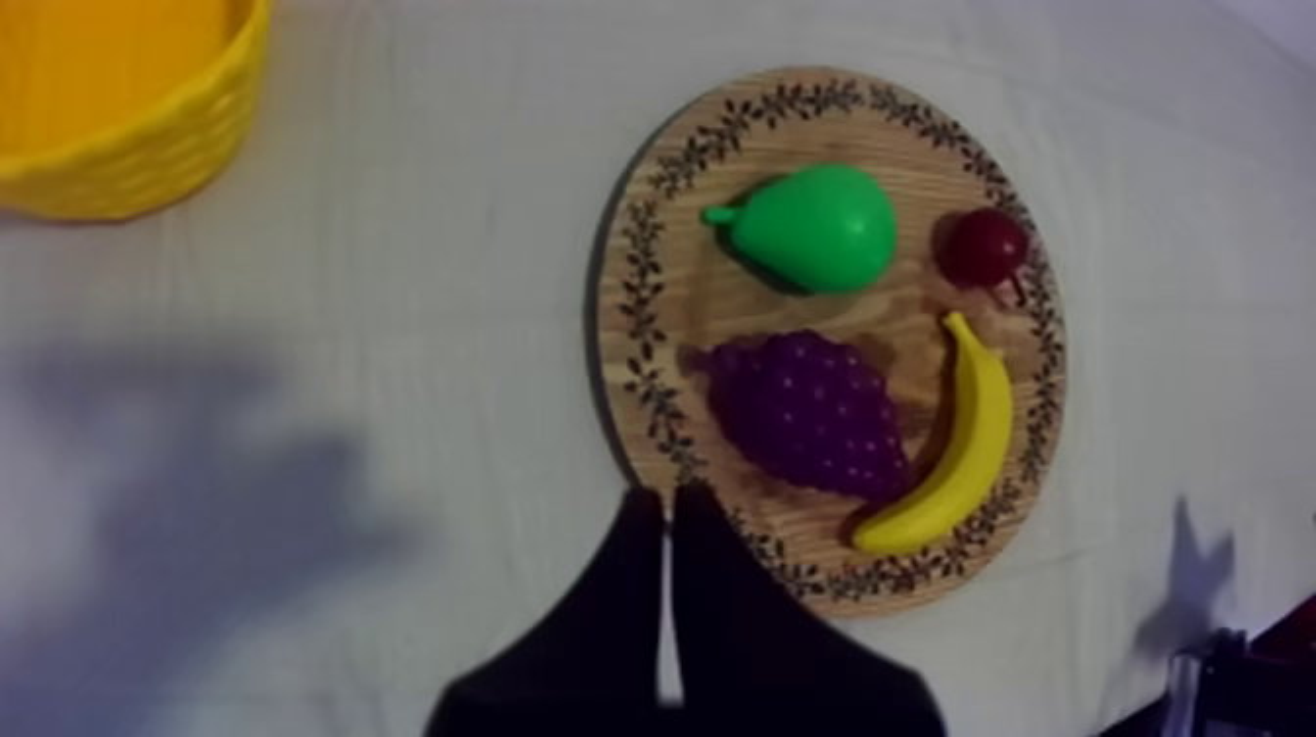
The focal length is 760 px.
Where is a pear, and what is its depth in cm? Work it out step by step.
Location: (811, 228)
Opposite edges: (752, 262), (890, 205)
Size in the image = sqrt((890 - 752)^2 + (262 - 205)^2) = 149 px
True size ≈ 8.0 cm
Distance from the camera = focal length * true size / size in the image = 760 * 8.0 / 149 = 40.8 cm
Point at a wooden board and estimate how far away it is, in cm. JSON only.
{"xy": [788, 118], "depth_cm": 42.9}
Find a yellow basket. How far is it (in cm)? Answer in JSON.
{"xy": [130, 167], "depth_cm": 24.8}
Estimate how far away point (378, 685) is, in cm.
33.4
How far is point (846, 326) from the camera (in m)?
0.434
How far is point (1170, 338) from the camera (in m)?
0.536
